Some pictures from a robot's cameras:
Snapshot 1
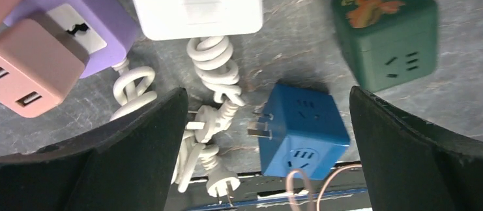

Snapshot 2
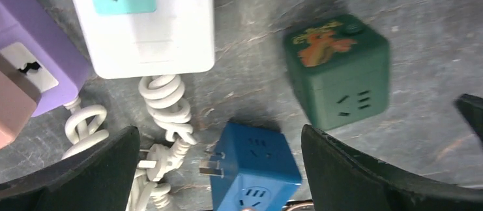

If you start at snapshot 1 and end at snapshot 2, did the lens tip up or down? up
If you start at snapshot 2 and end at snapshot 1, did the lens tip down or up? down
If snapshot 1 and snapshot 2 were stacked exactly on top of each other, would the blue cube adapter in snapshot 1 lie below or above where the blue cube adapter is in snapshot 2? above
